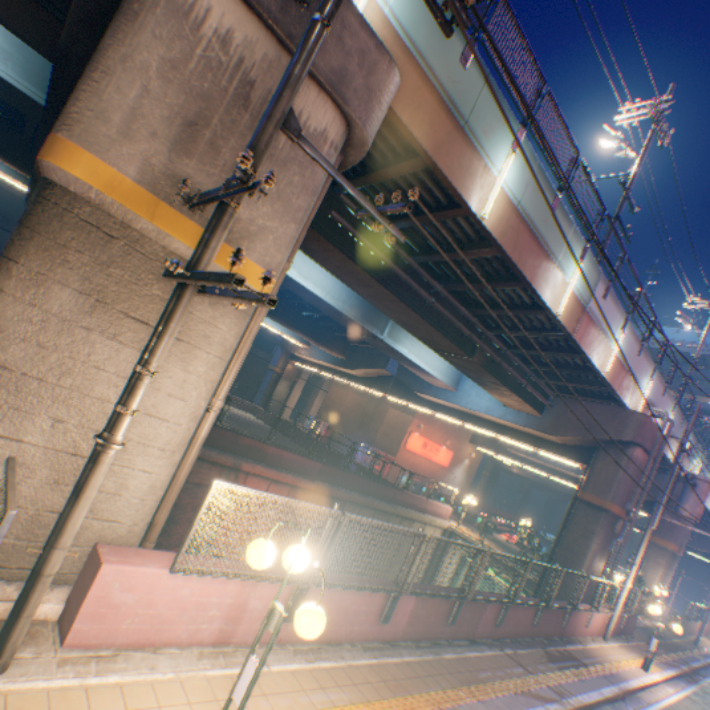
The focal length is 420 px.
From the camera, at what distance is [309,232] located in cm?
1218

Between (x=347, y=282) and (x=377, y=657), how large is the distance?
1107 cm

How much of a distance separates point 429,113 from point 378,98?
7.44 ft

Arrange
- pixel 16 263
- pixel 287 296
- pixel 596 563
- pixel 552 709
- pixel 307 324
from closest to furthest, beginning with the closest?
1. pixel 16 263
2. pixel 552 709
3. pixel 596 563
4. pixel 287 296
5. pixel 307 324

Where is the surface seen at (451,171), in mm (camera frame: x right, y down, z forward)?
(2152, -4064, 9857)

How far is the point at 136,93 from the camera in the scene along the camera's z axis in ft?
17.1

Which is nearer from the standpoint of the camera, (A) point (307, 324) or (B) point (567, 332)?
(B) point (567, 332)

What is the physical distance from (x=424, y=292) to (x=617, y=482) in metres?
12.9

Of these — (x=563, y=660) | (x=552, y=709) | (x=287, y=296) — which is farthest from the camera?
(x=287, y=296)

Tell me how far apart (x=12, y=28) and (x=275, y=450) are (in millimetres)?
14741

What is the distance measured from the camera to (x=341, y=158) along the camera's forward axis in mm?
7730

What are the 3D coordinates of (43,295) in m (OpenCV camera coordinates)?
(-3.69, -0.69, 4.96)

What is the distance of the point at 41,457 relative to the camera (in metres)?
5.18

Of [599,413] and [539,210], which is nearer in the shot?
[539,210]

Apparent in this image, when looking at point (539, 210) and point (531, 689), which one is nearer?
point (531, 689)

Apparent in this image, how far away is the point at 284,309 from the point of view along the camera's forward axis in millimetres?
30384

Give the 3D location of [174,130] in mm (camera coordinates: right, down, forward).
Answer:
(-2308, -2839, 5533)

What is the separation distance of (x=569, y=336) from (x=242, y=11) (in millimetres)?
13237

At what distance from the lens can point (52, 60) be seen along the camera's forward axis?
934 cm

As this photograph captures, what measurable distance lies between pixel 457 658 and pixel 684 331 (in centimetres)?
5060

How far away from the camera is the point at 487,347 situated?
1787cm

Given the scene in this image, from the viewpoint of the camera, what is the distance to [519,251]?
12.0m

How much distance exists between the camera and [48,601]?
4.57 m
